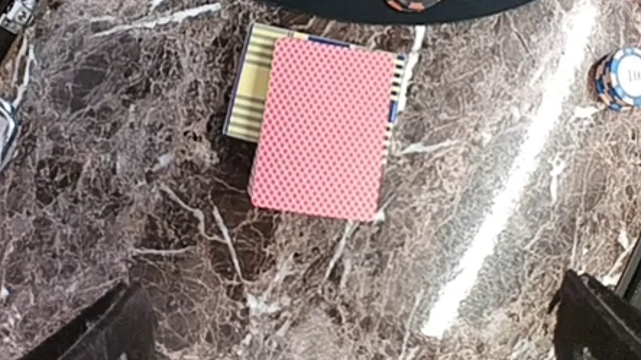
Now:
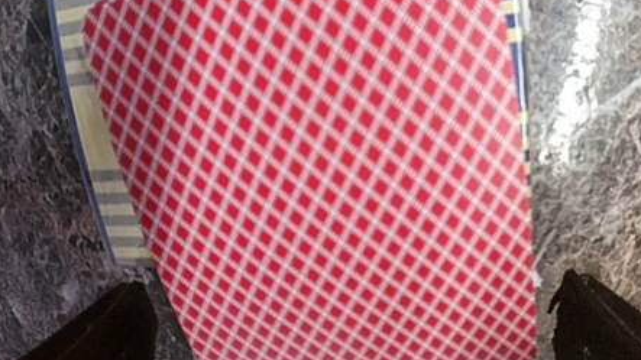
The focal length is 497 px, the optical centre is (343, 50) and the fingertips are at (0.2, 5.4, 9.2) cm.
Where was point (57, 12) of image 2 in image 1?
[251, 37]
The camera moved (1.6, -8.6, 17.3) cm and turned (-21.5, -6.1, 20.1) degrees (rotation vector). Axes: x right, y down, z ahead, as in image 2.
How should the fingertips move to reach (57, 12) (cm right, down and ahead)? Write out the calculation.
Same point in image 1: (251, 37)
Lens distortion: too large to triangulate
Estimated depth: about 8.7 cm
Right of the camera: about -5.6 cm
Down from the camera: about -0.8 cm
Offset = (right, down, depth) - fingertips = (-5.6, -0.8, 8.7) - (0.2, 5.4, 9.2) = (-5.8, -6.2, -0.5) cm
Would closing now pinch that exact spot? no
